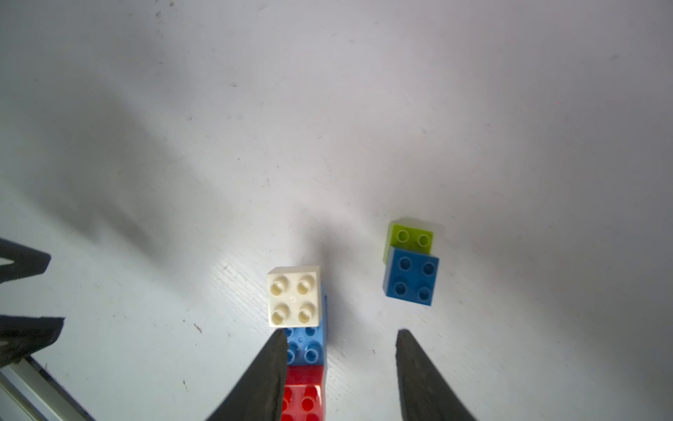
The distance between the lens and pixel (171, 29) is 8.1 inches.
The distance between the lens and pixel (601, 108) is 8.0 inches.
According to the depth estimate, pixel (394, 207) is 7.9 inches from the camera.
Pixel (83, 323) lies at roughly 8.0 inches from the camera.
